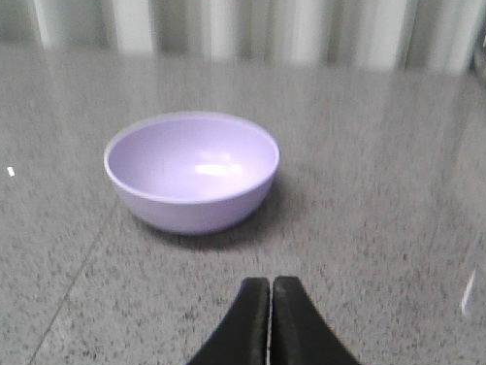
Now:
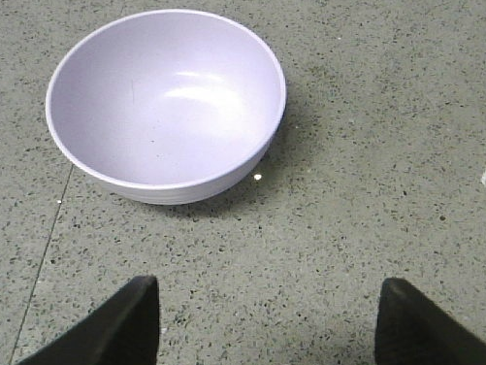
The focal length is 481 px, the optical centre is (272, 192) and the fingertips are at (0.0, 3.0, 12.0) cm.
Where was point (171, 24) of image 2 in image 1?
[198, 124]
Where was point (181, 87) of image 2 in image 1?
[201, 163]
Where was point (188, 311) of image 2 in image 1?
[196, 310]
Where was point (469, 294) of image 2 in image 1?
[430, 306]
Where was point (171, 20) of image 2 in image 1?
[199, 121]
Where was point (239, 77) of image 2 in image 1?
[244, 154]
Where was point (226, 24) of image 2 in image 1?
[238, 125]
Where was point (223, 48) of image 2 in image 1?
[234, 139]
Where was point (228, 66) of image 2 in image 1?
[237, 149]
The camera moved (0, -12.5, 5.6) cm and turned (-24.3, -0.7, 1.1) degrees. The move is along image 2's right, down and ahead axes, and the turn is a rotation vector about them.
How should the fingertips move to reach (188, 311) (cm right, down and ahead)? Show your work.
Same point in image 1: (196, 310)
Lens distortion: small
Corrected for the turn = (196, 310) rotated by (24.3, 0.7, -1.1) degrees = (203, 104)
Disparity in y = 104 - 311 = -207 px
Pixels from centre = 104 - 192 = -88 px
Depth = (focal length × move down - pixels from centre × move ahead) / disparity = (481 × (-12.5) - (-88) × 5.6) / (-207) = (-6012.5 - (-492.8)) / (-207) = -5519.7 / (-207) = 26.7 cm
Right of the camera = (x - centre x) × depth / focal length = (188 - 272) × 26.7 / 481 = -4.7 cm
Down from the camera = (y - centre y) × depth / focal length = (311 - 192) × 26.7 / 481 = 6.6 cm
Offset = (right, down, depth) - fingertips = (-4.7, 6.6, 26.7) - (0.0, 3.0, 12.0) = (-4.7, 3.6, 14.7) cm
If I closed now, would that point be between the fingertips? no
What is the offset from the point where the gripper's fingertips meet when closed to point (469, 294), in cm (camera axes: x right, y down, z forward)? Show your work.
Same point in image 1: (430, 306)
Lens distortion: small
Corrected for the turn = (430, 306) rotated by (24.3, 0.7, -1.1) degrees = (436, 96)
Disparity in y = 96 - 294 = -198 px
Pixels from centre = 96 - 192 = -96 px
Depth = (focal length × move down - pixels from centre × move ahead) / disparity = (481 × (-12.5) - (-96) × 5.6) / (-198) = (-6012.5 - (-537.6)) / (-198) = -5474.9 / (-198) = 27.7 cm
Right of the camera = (x - centre x) × depth / focal length = (469 - 272) × 27.7 / 481 = 11.3 cm
Down from the camera = (y - centre y) × depth / focal length = (294 - 192) × 27.7 / 481 = 5.9 cm
Offset = (right, down, depth) - fingertips = (11.3, 5.9, 27.7) - (0.0, 3.0, 12.0) = (11.3, 2.9, 15.7) cm
If I closed now, would that point be between the fingertips? no
